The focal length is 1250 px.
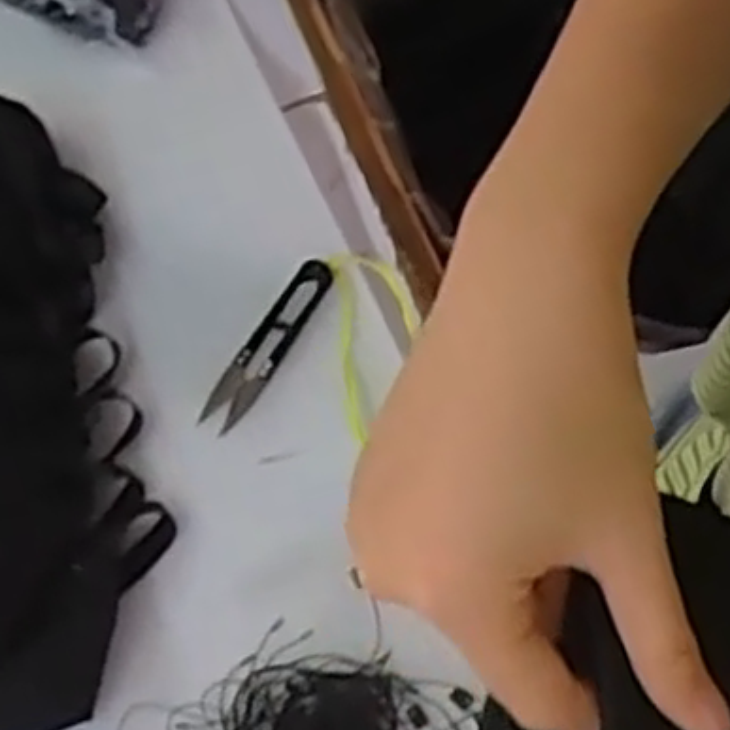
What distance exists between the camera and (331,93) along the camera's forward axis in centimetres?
76.6

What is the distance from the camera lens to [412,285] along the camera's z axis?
2.276ft

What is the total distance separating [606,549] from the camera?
290 millimetres

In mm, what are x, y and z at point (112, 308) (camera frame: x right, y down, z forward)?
(-130, -30, 681)

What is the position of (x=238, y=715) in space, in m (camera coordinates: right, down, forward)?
(-0.055, 0.158, 0.583)

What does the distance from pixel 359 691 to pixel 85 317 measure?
0.796 ft

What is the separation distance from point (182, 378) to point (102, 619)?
0.426 ft

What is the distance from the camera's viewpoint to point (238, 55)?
30.33 inches

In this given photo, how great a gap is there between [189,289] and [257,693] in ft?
0.736

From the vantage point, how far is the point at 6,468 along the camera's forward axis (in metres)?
0.625

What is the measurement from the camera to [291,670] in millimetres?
588

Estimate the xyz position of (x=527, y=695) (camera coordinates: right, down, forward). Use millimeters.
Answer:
(39, 77, 294)

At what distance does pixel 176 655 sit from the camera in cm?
59.8

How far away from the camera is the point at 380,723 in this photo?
57.0 centimetres

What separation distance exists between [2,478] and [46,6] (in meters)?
0.307

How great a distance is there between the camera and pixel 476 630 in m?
0.286
